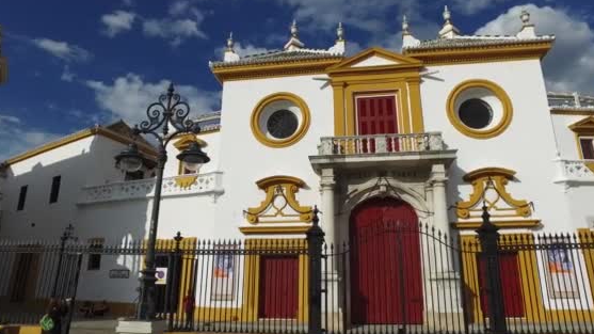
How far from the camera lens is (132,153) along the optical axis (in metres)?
7.43

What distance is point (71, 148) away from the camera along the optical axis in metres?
19.2

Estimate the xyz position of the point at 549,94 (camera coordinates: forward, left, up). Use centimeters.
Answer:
(1694, -1094, 314)

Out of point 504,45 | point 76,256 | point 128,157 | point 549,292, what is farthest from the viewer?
point 504,45

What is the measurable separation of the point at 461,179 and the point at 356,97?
15.6 feet

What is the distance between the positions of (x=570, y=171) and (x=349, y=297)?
8332 millimetres

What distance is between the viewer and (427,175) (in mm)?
12975

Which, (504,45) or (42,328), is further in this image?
(504,45)

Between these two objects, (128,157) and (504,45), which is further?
(504,45)

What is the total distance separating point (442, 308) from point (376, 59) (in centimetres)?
905

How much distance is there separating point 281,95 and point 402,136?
16.6 feet

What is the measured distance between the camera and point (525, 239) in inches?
477

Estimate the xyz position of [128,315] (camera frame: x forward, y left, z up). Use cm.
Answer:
(1454, 624, -549)

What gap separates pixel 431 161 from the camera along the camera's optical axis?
12.5 m

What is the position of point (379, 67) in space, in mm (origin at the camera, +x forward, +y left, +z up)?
(14686, -3073, 3706)

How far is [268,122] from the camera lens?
15.6 meters

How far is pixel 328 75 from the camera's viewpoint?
14978 millimetres

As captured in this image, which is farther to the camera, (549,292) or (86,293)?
(86,293)

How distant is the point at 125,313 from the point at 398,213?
34.8 feet

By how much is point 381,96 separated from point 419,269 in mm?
6365

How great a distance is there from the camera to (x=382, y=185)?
515 inches

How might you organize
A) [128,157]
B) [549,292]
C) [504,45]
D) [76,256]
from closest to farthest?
[128,157] < [76,256] < [549,292] < [504,45]

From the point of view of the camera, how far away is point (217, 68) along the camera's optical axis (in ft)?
52.1
